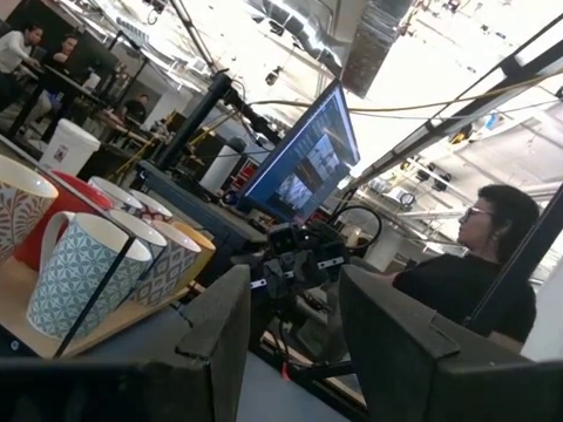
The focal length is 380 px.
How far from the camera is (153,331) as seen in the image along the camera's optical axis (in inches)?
22.56

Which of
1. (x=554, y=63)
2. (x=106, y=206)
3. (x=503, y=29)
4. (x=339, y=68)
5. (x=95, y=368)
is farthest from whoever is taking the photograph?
(x=339, y=68)

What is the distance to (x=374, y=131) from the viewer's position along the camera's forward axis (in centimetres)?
457.4

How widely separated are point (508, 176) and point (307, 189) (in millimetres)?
3963

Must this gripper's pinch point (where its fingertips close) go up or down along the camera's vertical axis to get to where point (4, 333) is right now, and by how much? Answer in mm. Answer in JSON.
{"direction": "down", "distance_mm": 88}

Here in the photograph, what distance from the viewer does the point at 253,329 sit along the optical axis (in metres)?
0.774

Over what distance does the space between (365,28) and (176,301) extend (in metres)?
3.159

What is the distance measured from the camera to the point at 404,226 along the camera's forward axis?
525.7 centimetres

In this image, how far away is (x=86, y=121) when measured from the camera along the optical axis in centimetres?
456.2

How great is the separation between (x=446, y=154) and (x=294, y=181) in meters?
4.276

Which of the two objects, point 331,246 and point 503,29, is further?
point 503,29

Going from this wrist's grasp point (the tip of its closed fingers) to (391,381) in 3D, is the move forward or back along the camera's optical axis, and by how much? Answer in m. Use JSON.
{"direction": "back", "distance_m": 0.035}

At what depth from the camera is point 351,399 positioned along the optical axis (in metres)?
0.810

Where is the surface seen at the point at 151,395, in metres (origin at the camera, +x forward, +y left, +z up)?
(0.036, 0.013, -0.018)

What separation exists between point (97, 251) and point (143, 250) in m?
0.066

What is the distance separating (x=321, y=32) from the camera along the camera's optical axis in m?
3.687

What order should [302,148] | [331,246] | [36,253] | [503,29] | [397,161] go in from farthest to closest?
[397,161] → [503,29] → [302,148] → [331,246] → [36,253]

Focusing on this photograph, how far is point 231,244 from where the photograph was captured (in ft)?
3.968

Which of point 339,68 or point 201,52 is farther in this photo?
point 201,52

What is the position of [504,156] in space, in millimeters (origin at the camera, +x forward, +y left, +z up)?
(4228, -2415, 590)

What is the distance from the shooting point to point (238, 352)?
8.3 cm

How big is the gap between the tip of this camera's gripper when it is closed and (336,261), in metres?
0.518

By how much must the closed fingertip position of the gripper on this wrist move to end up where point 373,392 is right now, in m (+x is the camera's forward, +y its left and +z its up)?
(-0.027, -0.016, -0.019)

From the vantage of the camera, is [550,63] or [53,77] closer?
[550,63]

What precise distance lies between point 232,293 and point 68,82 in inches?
202.81

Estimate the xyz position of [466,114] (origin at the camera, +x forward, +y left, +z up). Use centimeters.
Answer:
(358.8, -169.8, 89.2)

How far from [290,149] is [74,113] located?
4375 mm
